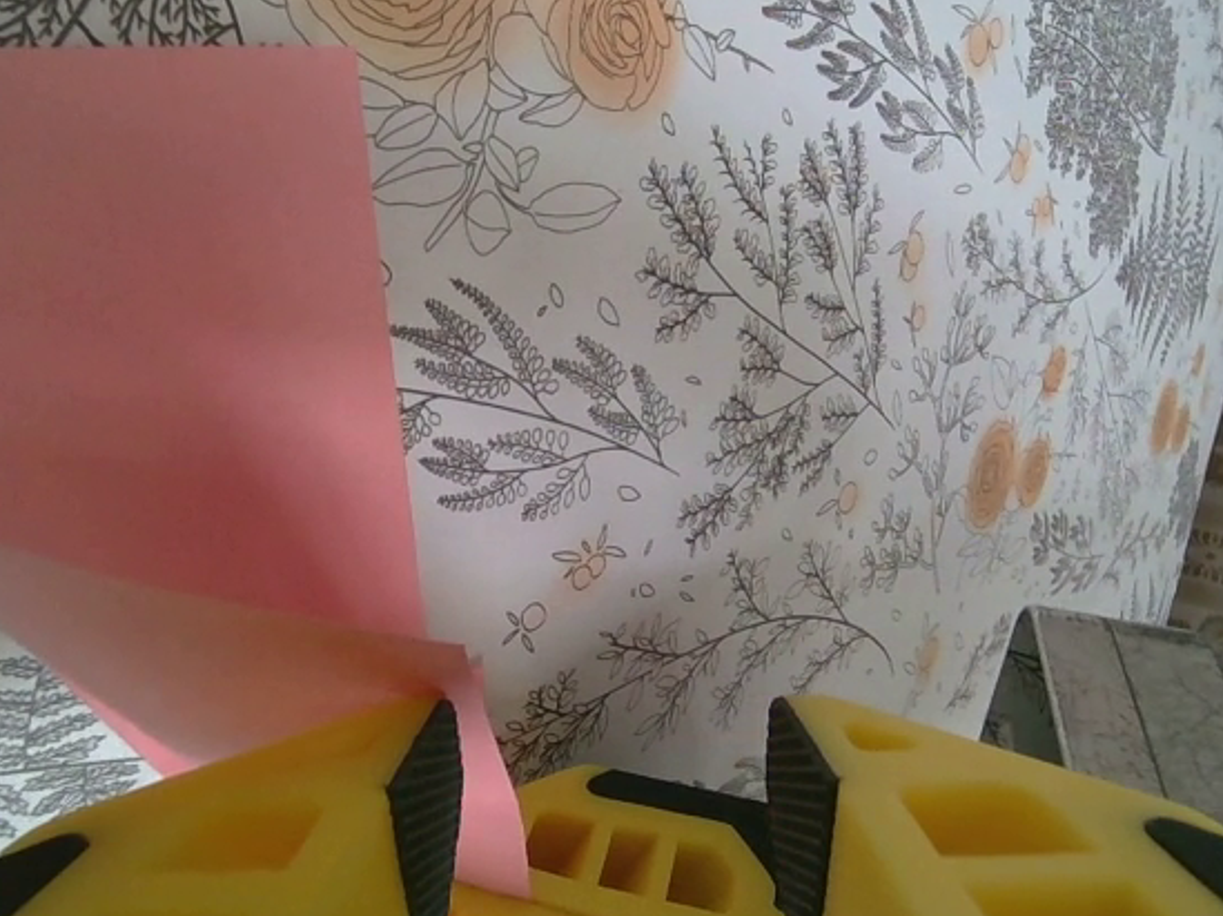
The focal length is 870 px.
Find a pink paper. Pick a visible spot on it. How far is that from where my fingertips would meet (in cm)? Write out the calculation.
Where the fingertips would meet: pixel (614, 733), depth: about 9.4 cm
Pink paper: pixel (137, 357), depth: about 10.3 cm
Forward = object depth - fingertip depth = 10.3 - 9.4 = 0.9 cm
Right of the fingertips: about -5.7 cm
Down from the fingertips: about -4.1 cm
Total distance = sqrt(forward^2 + right^2 + down^2) = sqrt(0.9^2 + (-5.7)^2 + (-4.1)^2) = 7.1 cm
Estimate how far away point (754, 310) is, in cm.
19.0
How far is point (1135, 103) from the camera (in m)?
0.333
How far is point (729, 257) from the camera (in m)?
0.181
